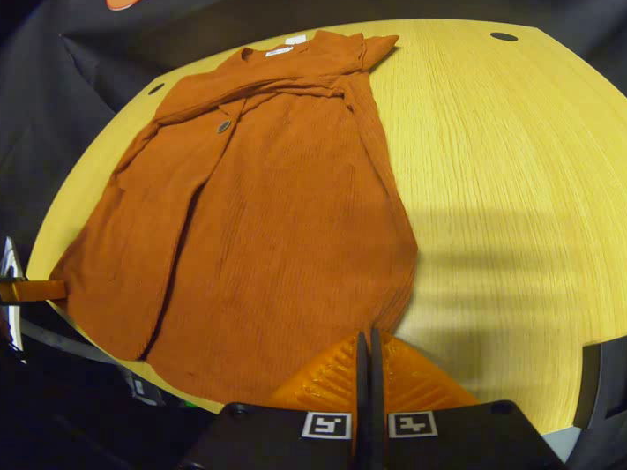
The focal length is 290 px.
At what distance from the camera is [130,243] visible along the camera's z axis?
27.0 centimetres

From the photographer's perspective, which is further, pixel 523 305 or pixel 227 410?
pixel 523 305

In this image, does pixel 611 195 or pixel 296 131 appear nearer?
pixel 611 195

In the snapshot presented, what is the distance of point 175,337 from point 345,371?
0.159 meters

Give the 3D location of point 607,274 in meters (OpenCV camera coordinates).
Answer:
(0.200, 0.038, 0.115)

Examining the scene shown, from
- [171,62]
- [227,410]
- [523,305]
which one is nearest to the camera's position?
[227,410]

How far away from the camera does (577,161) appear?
0.536ft

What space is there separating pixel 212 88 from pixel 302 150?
0.269 meters

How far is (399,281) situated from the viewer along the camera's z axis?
17.4 cm

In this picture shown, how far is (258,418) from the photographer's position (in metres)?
0.071

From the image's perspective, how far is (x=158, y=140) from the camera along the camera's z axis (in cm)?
38.0

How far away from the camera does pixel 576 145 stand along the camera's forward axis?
0.171 meters

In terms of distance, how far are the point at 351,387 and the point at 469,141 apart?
23.8cm

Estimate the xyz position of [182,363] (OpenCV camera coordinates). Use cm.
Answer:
(-10.7, 11.3, 18.4)

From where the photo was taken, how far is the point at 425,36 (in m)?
0.367

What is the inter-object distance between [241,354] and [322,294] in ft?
0.249

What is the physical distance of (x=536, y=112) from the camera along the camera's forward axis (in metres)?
0.206

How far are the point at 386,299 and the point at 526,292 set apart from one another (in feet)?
0.303

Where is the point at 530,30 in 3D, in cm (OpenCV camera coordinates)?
(45.1, -52.1, 32.2)

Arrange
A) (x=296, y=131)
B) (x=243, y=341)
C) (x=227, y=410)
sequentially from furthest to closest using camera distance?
(x=296, y=131)
(x=243, y=341)
(x=227, y=410)

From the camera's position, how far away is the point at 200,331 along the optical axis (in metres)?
0.196

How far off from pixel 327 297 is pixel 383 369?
82 mm
